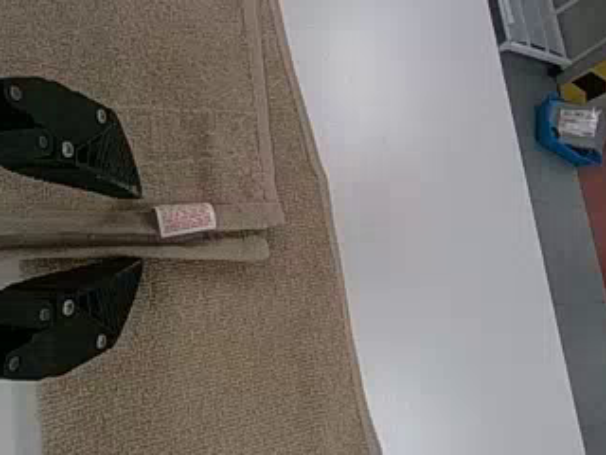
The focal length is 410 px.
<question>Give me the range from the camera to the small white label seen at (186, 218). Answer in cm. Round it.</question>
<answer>21</answer>
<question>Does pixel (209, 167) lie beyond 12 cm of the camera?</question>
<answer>yes</answer>
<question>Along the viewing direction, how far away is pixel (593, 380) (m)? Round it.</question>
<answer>1.56</answer>
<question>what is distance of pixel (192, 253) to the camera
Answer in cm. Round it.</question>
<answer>22</answer>
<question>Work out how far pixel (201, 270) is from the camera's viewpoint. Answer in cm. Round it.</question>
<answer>22</answer>
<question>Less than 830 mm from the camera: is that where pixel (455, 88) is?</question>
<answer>yes</answer>
